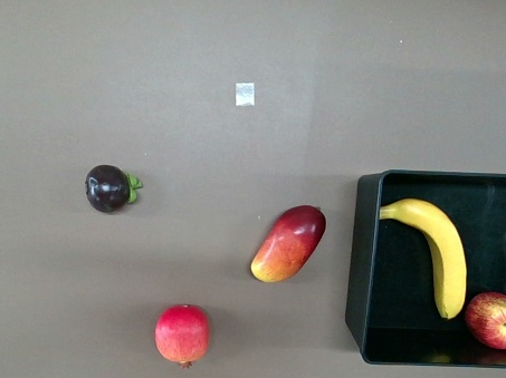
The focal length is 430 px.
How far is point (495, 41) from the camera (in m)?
0.56
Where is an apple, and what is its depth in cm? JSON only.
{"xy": [498, 320], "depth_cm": 56.3}
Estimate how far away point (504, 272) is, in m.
0.62
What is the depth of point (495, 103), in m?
0.58
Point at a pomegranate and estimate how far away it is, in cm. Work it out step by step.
Location: (182, 323)
Opposite edges: (182, 304), (182, 366)
Size in pixels = 366 - 304 = 62 px
Real size: about 8.2 cm
Depth = focal length * real size / size in pixels = 430 * 8.2 / 62 = 56.9 cm
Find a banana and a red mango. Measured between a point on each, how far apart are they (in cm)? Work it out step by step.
Banana: at (421, 214), depth: about 56.8 cm
Red mango: at (294, 236), depth: about 55.6 cm
Offset across the image: about 17.4 cm
Depth offset = 56.8 - 55.6 = 1.2 cm
Straight-line distance = sqrt(offset across the image^2 + depth offset^2) = sqrt(17.4^2 + 1.2^2) = 17.4 cm
